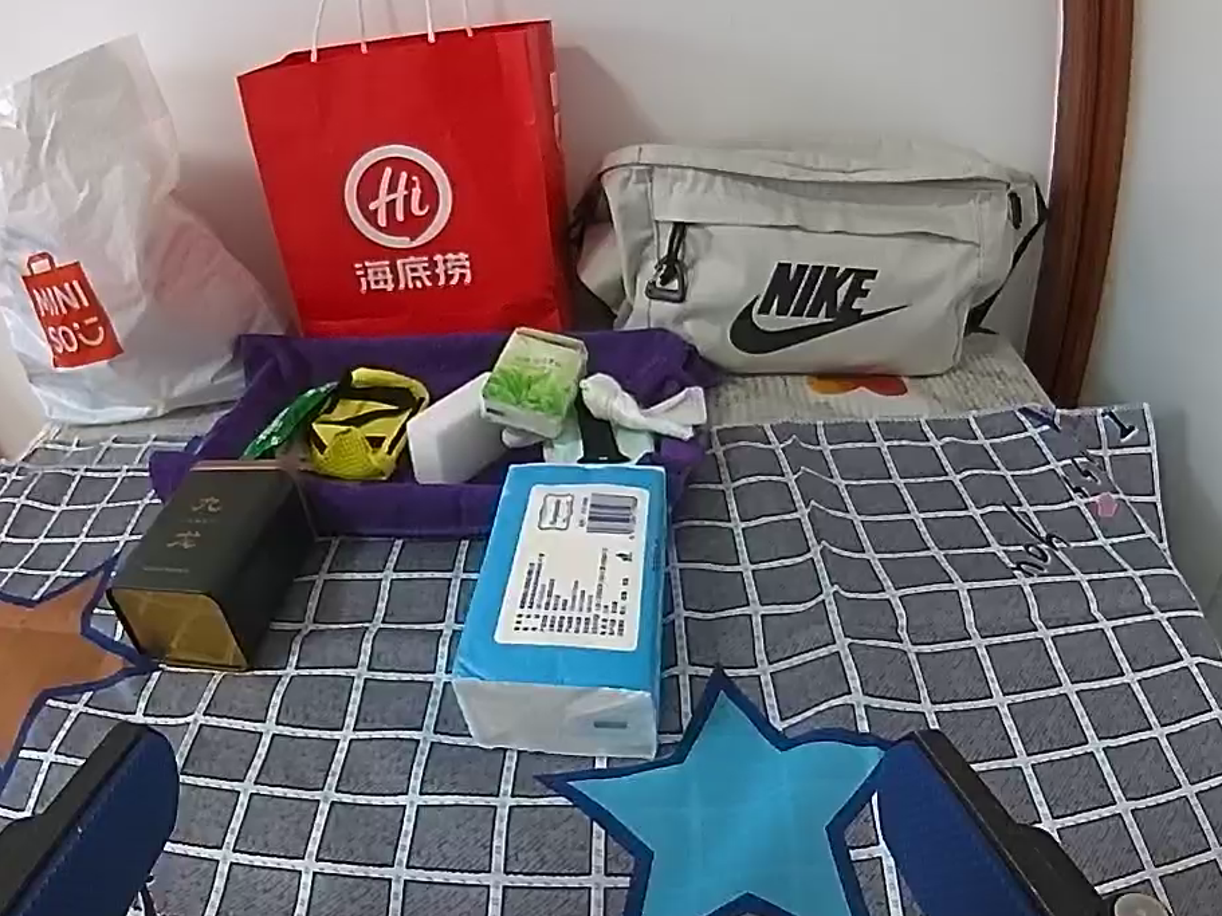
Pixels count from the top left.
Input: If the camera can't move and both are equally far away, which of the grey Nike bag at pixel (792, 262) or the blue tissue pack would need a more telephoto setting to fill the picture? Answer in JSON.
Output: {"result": "the blue tissue pack"}
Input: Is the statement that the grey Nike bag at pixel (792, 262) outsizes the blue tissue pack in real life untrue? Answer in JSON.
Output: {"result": "no"}
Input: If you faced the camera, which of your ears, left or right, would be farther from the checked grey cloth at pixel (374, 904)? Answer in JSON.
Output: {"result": "left"}
